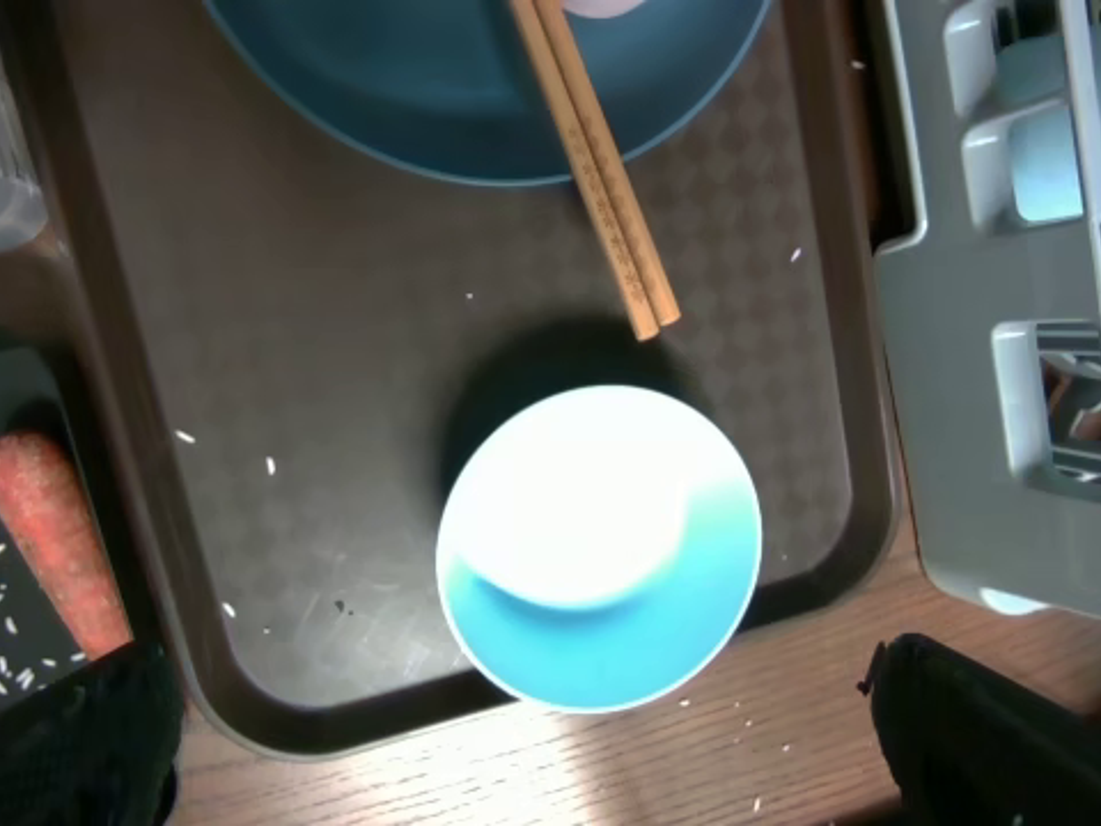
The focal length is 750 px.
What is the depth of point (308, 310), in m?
0.280
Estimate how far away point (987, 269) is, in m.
0.267
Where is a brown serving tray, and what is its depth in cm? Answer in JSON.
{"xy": [338, 306], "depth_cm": 28.2}
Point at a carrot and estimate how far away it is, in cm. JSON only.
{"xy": [33, 480], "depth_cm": 24.7}
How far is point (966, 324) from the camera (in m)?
0.283
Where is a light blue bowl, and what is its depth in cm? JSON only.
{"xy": [597, 657], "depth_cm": 29.3}
